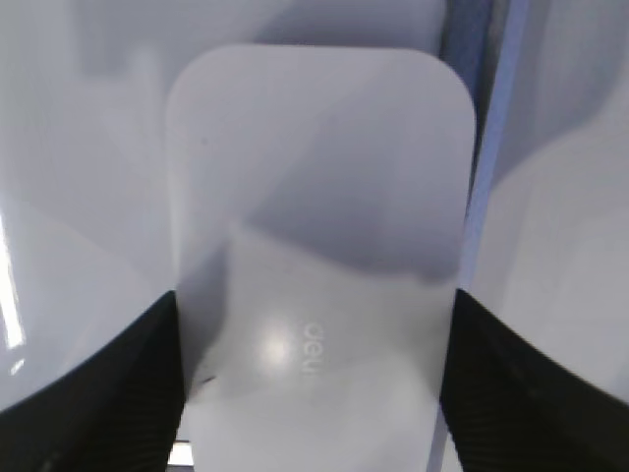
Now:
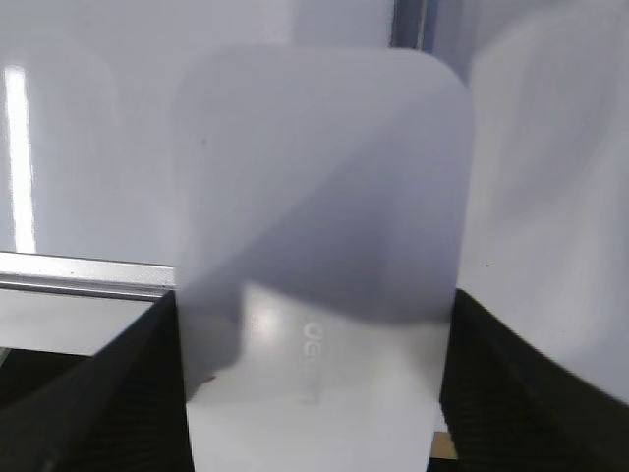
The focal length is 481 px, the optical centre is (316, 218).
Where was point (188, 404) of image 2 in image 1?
moved
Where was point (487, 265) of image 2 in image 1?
hidden
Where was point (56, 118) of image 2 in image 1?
out of view
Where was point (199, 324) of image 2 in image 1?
moved
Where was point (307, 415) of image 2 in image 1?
out of view
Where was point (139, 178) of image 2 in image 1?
[58, 318]
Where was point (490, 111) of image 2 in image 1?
[570, 227]
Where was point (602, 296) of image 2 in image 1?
out of view
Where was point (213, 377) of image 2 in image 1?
moved
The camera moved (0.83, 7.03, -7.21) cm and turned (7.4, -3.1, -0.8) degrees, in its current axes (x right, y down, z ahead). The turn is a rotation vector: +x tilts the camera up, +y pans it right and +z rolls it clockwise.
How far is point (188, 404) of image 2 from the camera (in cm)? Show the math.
Match in image 1: it moved, so can't triangulate
Depth by eye ≈ 11.4 cm
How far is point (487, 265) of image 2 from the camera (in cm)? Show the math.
Match in image 1: hidden, so can't triangulate
Depth by eye ≈ 23.6 cm
